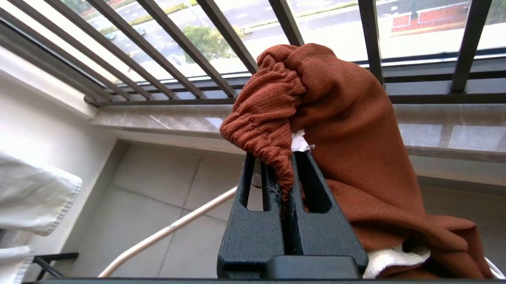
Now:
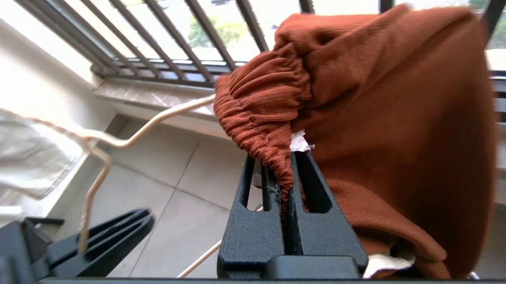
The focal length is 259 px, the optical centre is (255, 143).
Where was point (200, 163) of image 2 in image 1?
[204, 180]
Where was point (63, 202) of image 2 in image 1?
[75, 235]
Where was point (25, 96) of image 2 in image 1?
[24, 135]
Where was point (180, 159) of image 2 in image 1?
[184, 178]
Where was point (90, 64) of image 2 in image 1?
[82, 95]
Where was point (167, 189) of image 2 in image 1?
[175, 210]
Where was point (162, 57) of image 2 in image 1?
[149, 80]
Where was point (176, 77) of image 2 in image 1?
[167, 98]
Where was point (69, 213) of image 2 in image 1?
[83, 246]
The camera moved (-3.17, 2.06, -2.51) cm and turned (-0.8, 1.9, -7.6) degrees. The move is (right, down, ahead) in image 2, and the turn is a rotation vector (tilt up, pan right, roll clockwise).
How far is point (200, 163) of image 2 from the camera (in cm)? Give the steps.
Same point in image 1: (204, 180)
Lens distortion: small
With the camera's turn undone = (204, 180) rotated by (0.8, -1.9, 7.6) degrees = (191, 169)
Parallax in x = 191 - 200 = -9 px, too small to triangulate
Estimated depth ~ 110.1 cm
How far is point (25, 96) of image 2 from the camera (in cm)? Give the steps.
Same point in image 1: (24, 135)
Lens distortion: small
With the camera's turn undone = (24, 135) rotated by (0.8, -1.9, 7.6) degrees = (11, 99)
Parallax in x = 11 - 25 = -14 px
Pixels from centre = 11 - 255 = -244 px
Depth = (focal length * move right - pixels from centre * move ahead) / parallax = (259 * (-3.17) - (-244) * (-2.51)) / (-14) = (-821.03 - 612.44) / (-14) = -1433.47 / (-14) = 102.4 cm
